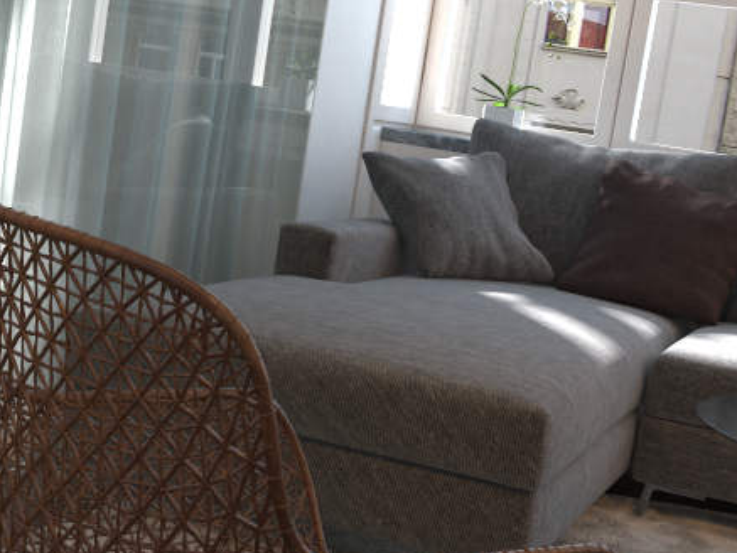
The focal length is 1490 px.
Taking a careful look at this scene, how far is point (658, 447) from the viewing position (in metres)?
3.48

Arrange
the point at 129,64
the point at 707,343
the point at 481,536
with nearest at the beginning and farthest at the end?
the point at 481,536 → the point at 129,64 → the point at 707,343

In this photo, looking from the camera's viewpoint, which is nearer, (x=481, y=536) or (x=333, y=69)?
(x=481, y=536)

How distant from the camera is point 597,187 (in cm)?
435

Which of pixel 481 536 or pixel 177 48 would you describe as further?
pixel 177 48

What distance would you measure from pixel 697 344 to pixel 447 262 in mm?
752

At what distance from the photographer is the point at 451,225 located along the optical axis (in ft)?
13.4

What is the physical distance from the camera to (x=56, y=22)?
3001mm

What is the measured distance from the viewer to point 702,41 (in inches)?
2355

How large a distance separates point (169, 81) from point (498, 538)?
1.45 metres

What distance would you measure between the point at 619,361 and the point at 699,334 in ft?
1.94

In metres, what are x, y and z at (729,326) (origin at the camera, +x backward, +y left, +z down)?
(-4.02, -0.96, 0.13)

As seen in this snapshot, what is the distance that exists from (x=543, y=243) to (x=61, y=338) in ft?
5.32

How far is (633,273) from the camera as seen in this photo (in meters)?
4.10

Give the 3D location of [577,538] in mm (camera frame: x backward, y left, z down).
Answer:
(-3253, -455, 571)

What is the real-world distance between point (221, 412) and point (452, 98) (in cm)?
6402

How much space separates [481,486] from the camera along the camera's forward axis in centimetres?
263

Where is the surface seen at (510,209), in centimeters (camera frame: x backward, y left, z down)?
(-432, -41, -19)

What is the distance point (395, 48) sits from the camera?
117 feet

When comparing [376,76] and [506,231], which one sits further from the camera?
[376,76]

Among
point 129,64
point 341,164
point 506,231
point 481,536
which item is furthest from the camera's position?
point 341,164

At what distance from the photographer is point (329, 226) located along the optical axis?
12.3 feet

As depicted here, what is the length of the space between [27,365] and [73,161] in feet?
1.45
